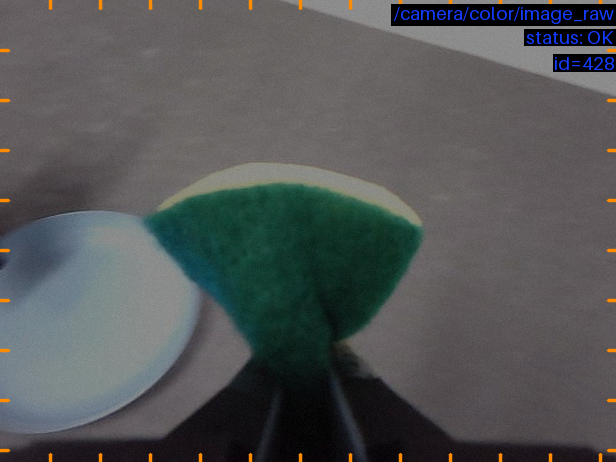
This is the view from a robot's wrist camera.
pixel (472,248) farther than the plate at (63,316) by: 9.3 centimeters
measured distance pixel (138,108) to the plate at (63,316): 27.2 centimeters
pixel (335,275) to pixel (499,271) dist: 45.0 centimeters
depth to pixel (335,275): 10.9 centimeters
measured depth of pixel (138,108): 60.7 centimeters
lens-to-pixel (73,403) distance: 39.7 centimeters
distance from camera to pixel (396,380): 44.2 centimeters
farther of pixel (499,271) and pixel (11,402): pixel (499,271)
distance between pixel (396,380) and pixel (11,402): 30.2 centimeters
